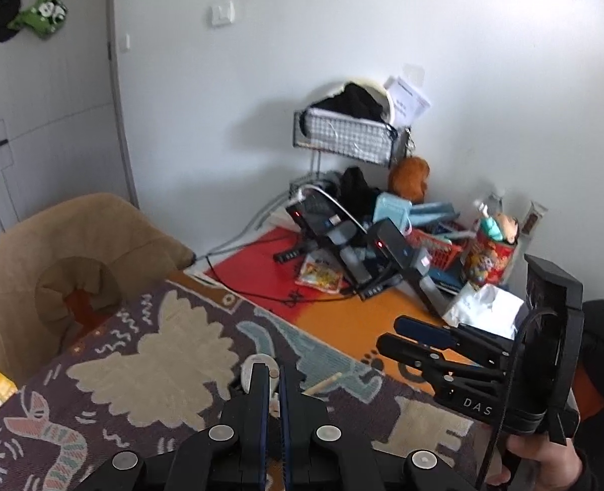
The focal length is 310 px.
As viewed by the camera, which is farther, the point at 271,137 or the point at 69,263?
the point at 271,137

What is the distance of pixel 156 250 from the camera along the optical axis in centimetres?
62.9

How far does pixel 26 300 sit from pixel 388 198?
0.819 metres

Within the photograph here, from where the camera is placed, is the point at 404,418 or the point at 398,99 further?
the point at 398,99

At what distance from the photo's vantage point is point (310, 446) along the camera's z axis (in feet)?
0.223

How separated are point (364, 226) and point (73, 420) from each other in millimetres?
671

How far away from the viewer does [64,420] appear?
304mm

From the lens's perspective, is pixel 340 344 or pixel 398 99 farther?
pixel 398 99

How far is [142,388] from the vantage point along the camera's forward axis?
15.02 inches

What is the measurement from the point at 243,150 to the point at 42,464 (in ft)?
3.480

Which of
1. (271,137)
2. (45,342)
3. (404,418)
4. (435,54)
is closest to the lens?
(404,418)

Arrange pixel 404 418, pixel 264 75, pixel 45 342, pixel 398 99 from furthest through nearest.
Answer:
pixel 264 75, pixel 398 99, pixel 45 342, pixel 404 418

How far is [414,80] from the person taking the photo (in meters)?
0.655

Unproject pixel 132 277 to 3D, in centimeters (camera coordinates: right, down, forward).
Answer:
(-37.3, 6.1, 61.1)

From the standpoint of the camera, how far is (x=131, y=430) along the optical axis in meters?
0.321

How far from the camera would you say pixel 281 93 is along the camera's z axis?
879mm

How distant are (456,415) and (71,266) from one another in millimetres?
800

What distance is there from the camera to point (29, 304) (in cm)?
47.3

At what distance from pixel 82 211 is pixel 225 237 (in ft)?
2.629

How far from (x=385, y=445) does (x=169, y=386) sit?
0.324 m

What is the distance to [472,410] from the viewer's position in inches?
6.15

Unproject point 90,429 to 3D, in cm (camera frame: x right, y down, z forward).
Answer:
(-29.8, 25.2, 30.6)

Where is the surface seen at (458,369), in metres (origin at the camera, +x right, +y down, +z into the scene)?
(0.112, 0.082, 0.185)
